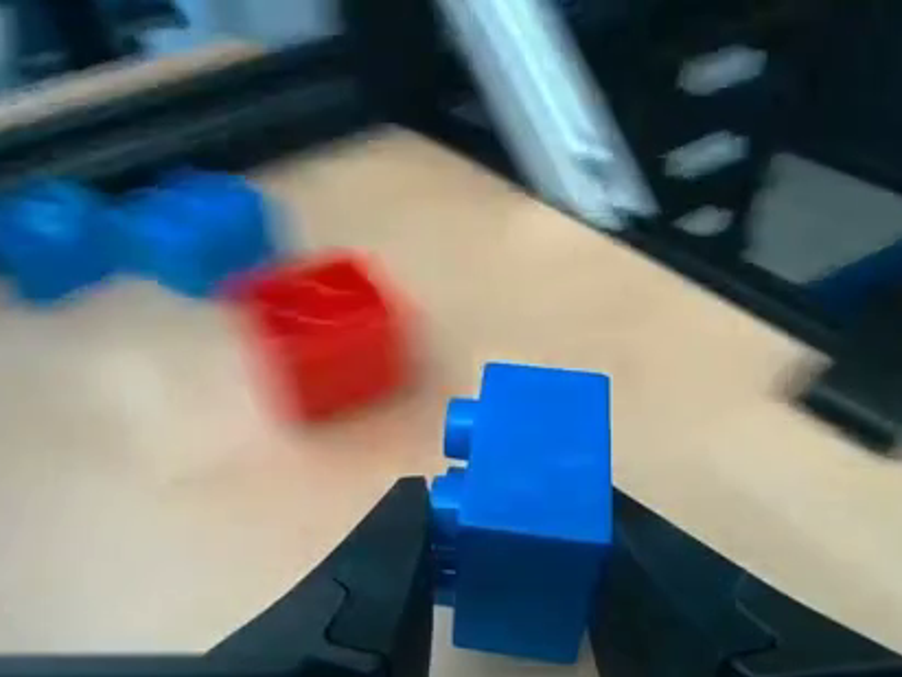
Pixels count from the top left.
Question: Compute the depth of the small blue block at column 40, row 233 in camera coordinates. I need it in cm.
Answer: 19.8

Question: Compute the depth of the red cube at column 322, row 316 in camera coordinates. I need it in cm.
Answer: 15.3

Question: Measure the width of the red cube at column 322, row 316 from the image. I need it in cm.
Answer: 3.0

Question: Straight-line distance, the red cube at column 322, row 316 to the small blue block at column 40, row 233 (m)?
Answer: 0.102

